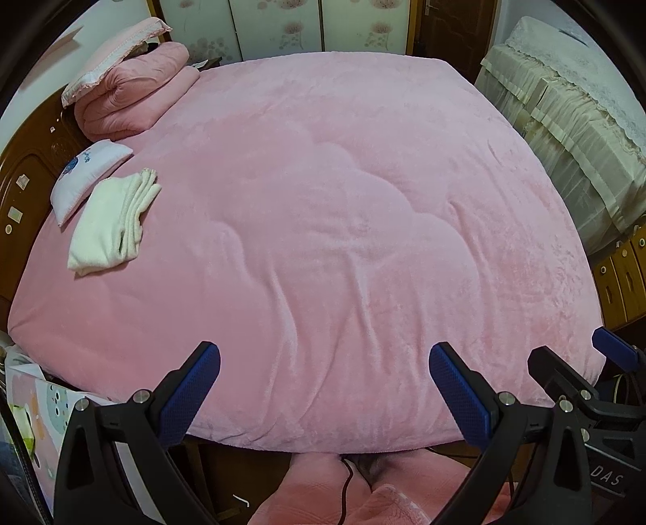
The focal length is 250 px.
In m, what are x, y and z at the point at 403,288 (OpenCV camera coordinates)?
(0.159, 0.032, 0.469)

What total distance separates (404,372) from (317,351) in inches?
6.54

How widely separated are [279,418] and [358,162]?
63.1 cm

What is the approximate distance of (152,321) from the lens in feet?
1.546

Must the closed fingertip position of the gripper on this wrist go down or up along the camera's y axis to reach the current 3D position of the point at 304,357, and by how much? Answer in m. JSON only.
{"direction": "down", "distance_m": 0.119}

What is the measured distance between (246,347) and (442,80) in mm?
1436

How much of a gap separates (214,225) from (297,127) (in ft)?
1.422

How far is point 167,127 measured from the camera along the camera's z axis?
83.7 centimetres

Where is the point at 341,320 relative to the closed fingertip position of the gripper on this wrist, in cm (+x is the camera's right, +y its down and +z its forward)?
(3.5, 5.3, 32.5)

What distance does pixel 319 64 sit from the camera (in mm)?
1016

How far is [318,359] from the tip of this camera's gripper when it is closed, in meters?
0.323

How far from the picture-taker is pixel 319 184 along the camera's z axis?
590 mm

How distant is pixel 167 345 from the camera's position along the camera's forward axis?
0.446 m

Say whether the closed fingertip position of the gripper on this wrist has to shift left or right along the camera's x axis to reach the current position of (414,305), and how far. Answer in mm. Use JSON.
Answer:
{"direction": "right", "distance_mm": 176}

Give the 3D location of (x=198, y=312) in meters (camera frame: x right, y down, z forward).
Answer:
(-0.262, 0.084, 0.475)

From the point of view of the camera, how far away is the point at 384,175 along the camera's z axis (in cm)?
59.4

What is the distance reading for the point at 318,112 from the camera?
754 mm

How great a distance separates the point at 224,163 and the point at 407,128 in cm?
59.8

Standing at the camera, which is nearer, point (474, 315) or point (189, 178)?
point (474, 315)

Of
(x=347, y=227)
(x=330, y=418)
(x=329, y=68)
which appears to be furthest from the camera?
(x=329, y=68)

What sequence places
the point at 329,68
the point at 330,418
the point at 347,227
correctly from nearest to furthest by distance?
1. the point at 330,418
2. the point at 347,227
3. the point at 329,68

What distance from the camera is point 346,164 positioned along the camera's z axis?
0.617 meters

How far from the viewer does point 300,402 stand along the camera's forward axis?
0.400m

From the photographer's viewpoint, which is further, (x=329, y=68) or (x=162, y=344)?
(x=329, y=68)

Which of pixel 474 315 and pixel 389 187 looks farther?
pixel 389 187

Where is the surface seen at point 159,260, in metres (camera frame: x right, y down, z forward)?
(-0.419, -0.031, 0.539)

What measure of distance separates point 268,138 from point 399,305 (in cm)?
63.8
